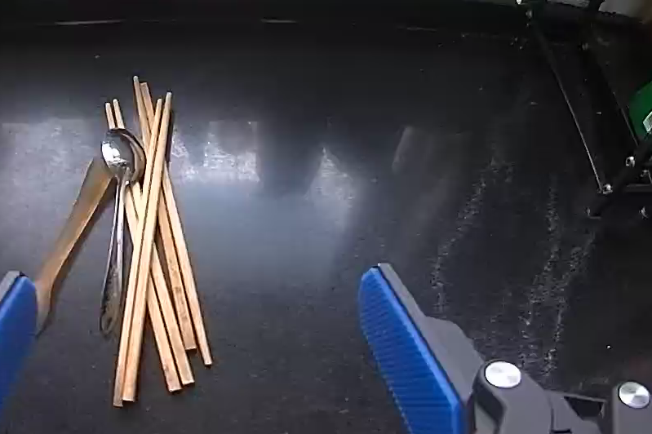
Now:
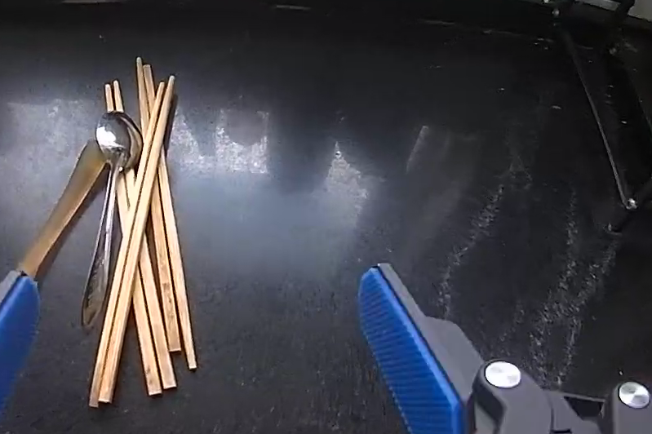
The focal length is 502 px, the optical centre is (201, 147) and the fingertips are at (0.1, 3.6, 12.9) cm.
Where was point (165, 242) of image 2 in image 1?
[174, 250]
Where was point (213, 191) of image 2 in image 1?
[213, 199]
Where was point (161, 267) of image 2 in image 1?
[172, 273]
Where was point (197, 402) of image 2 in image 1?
[214, 396]
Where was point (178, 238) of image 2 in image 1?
[186, 245]
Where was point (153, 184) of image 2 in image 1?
[159, 196]
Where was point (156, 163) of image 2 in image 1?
[160, 175]
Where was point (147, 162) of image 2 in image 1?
[151, 175]
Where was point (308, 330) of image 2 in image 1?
[312, 323]
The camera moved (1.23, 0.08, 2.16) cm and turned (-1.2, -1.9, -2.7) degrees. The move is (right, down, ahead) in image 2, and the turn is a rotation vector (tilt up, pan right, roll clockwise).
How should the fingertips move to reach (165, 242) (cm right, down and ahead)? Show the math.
Match in image 1: (174, 250)
Lens distortion: small
Without the rotation = (174, 250) rotated by (1.2, 1.9, 2.7) degrees = (186, 238)
Disparity in x = 186 - 165 = 21 px
Pixels from centre = 186 - 201 = -15 px
Depth = (focal length * move right - pixels from centre * move ahead) / disparity = (502 * 1.23 - (-15) * 2.16) / 21 = (617.46 - (-32.4)) / 21 = 649.86 / 21 = 30.9 cm
Right of the camera ≈ -2.3 cm
Down from the camera ≈ 6.0 cm
From the fingertips = (right, down, depth) - fingertips = (-2.3, 6.0, 30.9) - (0.1, 3.6, 12.9) = (-2.4, 2.4, 18.0) cm
Would the fingertips close on that exact spot? no
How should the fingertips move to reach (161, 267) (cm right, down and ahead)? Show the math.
Match in image 1: (172, 273)
Lens distortion: small
Without the rotation = (172, 273) rotated by (1.2, 1.9, 2.7) degrees = (183, 261)
Disparity in x = 183 - 161 = 22 px
Pixels from centre = 183 - 201 = -18 px
Depth = (focal length * move right - pixels from centre * move ahead) / disparity = (502 * 1.23 - (-18) * 2.16) / 22 = (617.46 - (-38.88)) / 22 = 656.34 / 22 = 29.8 cm
Right of the camera ≈ -2.4 cm
Down from the camera ≈ 7.3 cm
From the fingertips = (right, down, depth) - fingertips = (-2.4, 7.3, 29.8) - (0.1, 3.6, 12.9) = (-2.5, 3.7, 16.9) cm
Would the fingertips close on that exact spot? no
